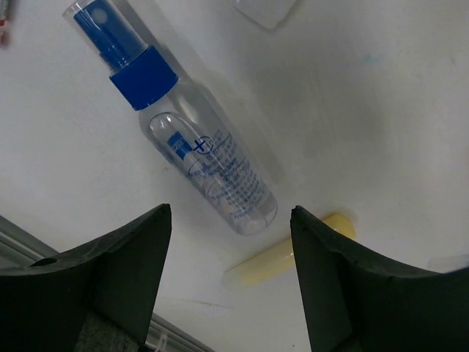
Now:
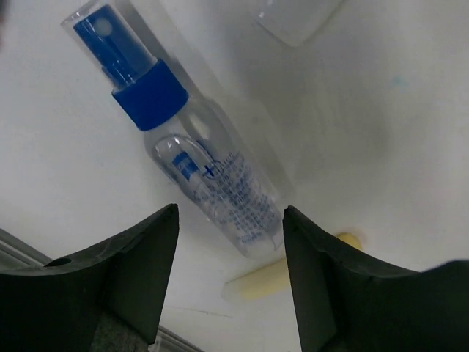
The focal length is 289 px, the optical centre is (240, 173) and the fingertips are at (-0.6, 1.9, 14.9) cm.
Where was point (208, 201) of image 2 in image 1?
[199, 176]
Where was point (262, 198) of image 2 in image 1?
[251, 174]
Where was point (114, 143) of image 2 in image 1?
[113, 130]
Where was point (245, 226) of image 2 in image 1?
[236, 201]
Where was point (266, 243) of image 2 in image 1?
[258, 220]
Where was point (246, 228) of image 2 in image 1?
[237, 203]
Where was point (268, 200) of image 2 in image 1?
[257, 177]
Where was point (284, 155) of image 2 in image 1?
[271, 135]
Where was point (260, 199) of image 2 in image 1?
[249, 175]
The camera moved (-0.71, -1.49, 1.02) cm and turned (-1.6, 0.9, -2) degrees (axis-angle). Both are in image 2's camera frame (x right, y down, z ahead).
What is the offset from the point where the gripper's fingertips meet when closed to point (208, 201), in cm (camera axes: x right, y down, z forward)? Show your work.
Same point in image 1: (199, 176)
Lens distortion: small
With the camera's turn undone = (199, 176) rotated by (1.6, -0.9, 2) degrees = (194, 166)
Disparity in y = 166 - 201 = -35 px
Pixels from centre = 166 - 173 = -7 px
Depth = (focal length * move down - pixels from centre * move ahead) / disparity = (289 * (-1.49) - (-7) * 1.02) / (-35) = (-430.61 - (-7.14)) / (-35) = -423.47 / (-35) = 12.1 cm
Right of the camera = (x - centre x) * depth / focal length = (208 - 240) * 12.1 / 289 = -1.3 cm
Down from the camera = (y - centre y) * depth / focal length = (201 - 173) * 12.1 / 289 = 1.2 cm
From the fingertips = (right, down, depth) - fingertips = (-1.3, 1.2, 12.1) - (-0.6, 1.9, 14.9) = (-0.7, -0.7, -2.8) cm
Between the fingers? no
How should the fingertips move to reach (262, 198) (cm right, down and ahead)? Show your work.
Same point in image 1: (251, 174)
Lens distortion: small
With the camera's turn undone = (251, 174) rotated by (1.6, -0.9, 2) degrees = (247, 166)
Disparity in y = 166 - 198 = -32 px
Pixels from centre = 166 - 173 = -7 px
Depth = (focal length * move down - pixels from centre * move ahead) / disparity = (289 * (-1.49) - (-7) * 1.02) / (-32) = (-430.61 - (-7.14)) / (-32) = -423.47 / (-32) = 13.2 cm
Right of the camera = (x - centre x) * depth / focal length = (262 - 240) * 13.2 / 289 = 1.0 cm
Down from the camera = (y - centre y) * depth / focal length = (198 - 173) * 13.2 / 289 = 1.1 cm
From the fingertips = (right, down, depth) - fingertips = (1.0, 1.1, 13.2) - (-0.6, 1.9, 14.9) = (1.6, -0.8, -1.7) cm
Between the fingers? no
